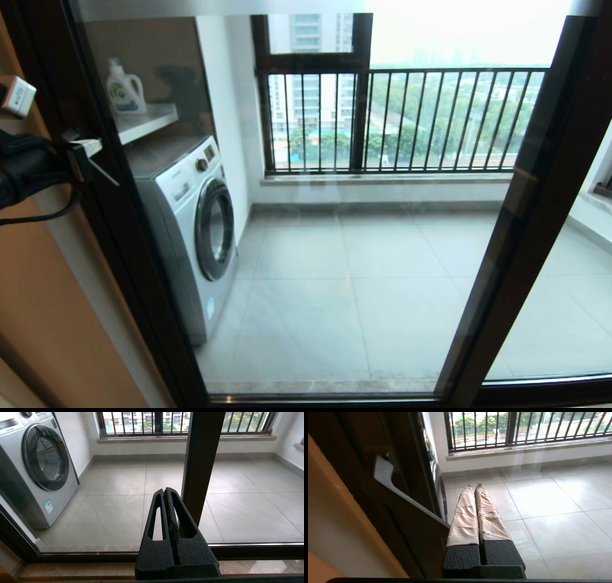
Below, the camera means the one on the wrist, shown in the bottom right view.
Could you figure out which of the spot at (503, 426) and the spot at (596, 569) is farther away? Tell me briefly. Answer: Looks like the spot at (503, 426).
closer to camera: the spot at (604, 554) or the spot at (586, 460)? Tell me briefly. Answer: The spot at (604, 554).
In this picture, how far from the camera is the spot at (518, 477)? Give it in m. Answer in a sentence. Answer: The spot at (518, 477) sits about 1.98 meters away.
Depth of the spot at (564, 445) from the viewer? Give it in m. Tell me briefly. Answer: 1.95 meters from the camera.
